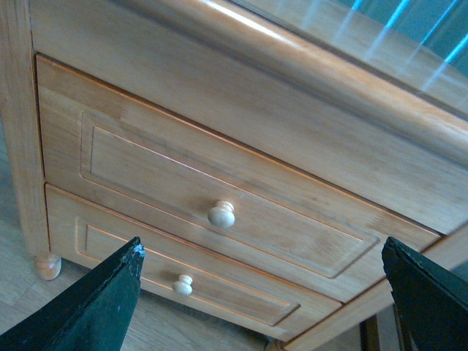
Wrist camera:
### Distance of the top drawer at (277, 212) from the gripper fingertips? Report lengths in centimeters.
17.6 centimeters

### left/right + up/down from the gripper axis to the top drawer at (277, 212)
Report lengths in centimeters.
right 3.2 centimeters; down 9.4 centimeters

